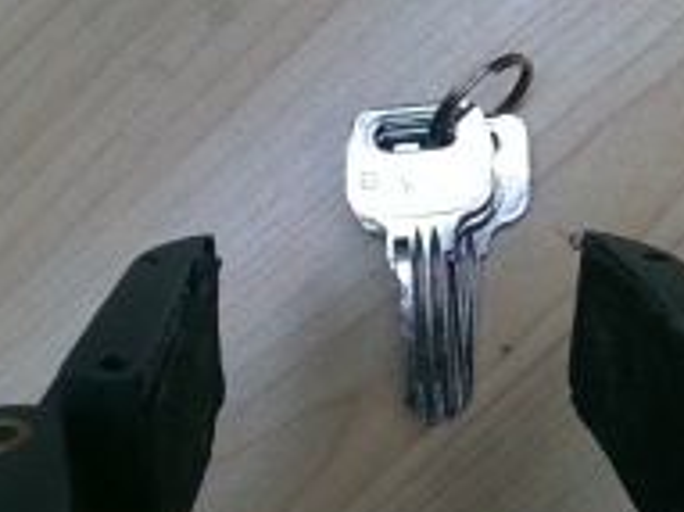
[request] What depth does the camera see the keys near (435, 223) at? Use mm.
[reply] About 129 millimetres.
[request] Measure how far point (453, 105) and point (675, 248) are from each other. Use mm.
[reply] About 44 millimetres.
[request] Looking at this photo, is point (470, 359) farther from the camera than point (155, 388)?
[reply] Yes.
